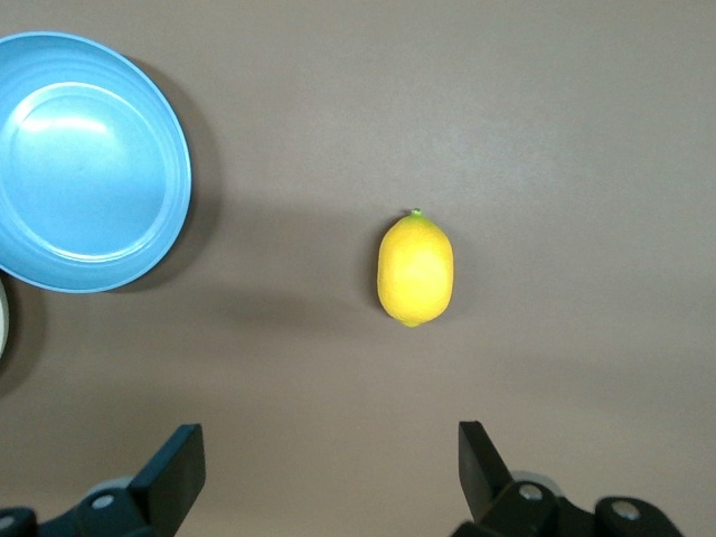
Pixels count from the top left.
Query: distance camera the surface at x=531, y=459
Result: 41.2 cm
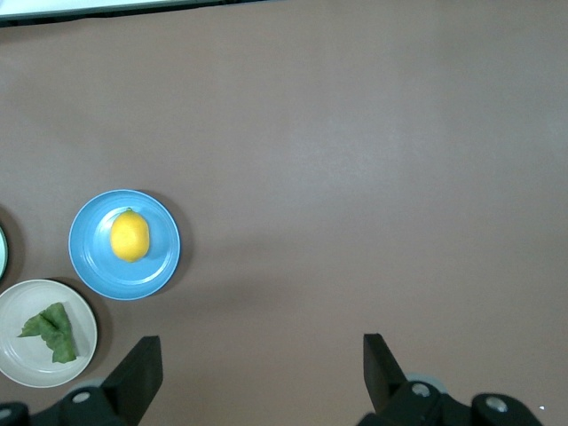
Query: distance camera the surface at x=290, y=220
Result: 62.6 cm
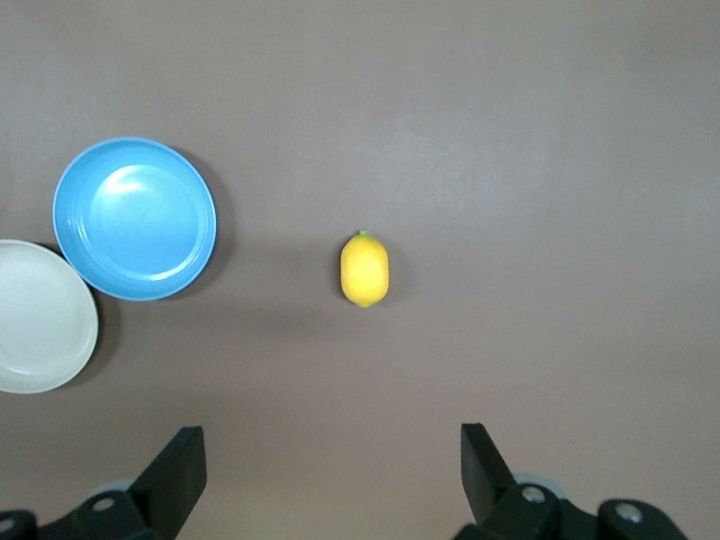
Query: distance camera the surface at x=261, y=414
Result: 59.1 cm
